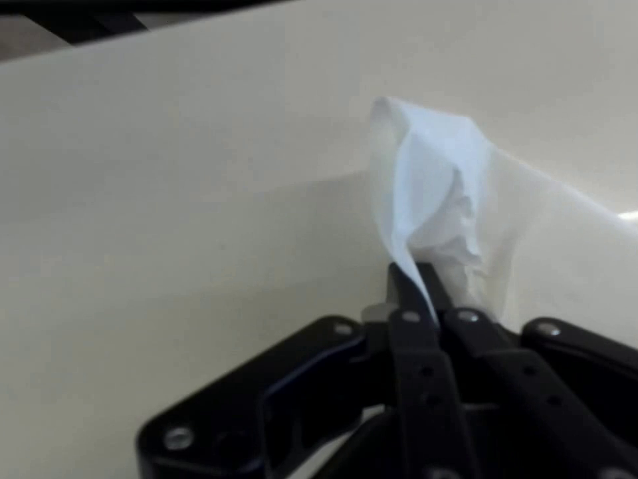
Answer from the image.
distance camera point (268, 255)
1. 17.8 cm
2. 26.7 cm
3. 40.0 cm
1
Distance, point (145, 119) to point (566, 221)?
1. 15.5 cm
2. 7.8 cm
1
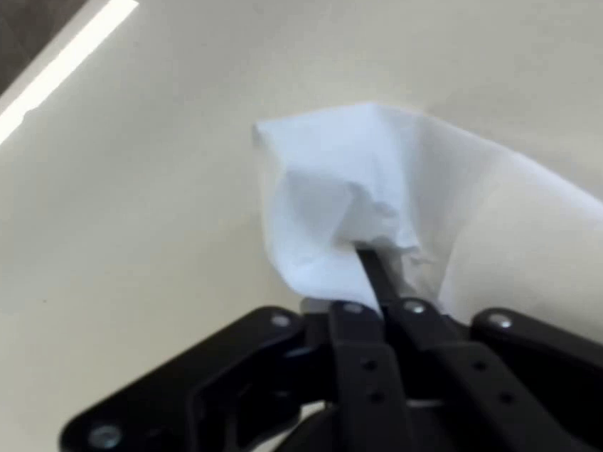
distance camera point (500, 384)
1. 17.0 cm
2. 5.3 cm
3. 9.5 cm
3
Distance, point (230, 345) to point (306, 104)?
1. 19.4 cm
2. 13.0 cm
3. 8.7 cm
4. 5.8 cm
3
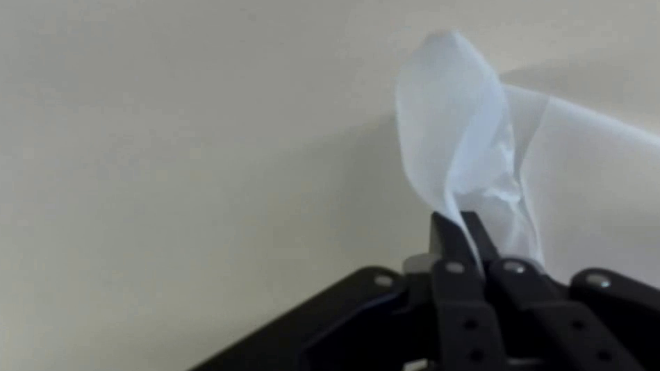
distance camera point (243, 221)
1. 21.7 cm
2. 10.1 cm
1
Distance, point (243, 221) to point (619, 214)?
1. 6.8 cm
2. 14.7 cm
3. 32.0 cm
2
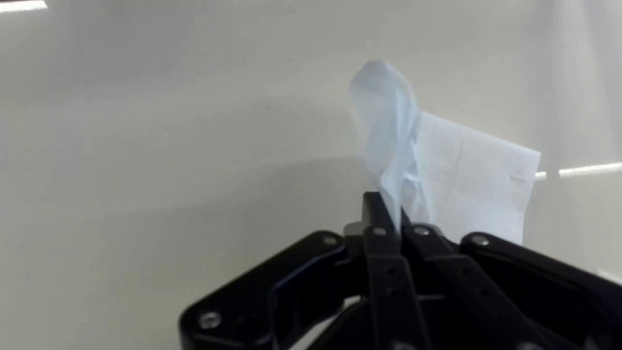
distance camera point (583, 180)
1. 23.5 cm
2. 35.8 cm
1
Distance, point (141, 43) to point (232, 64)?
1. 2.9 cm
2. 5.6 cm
2
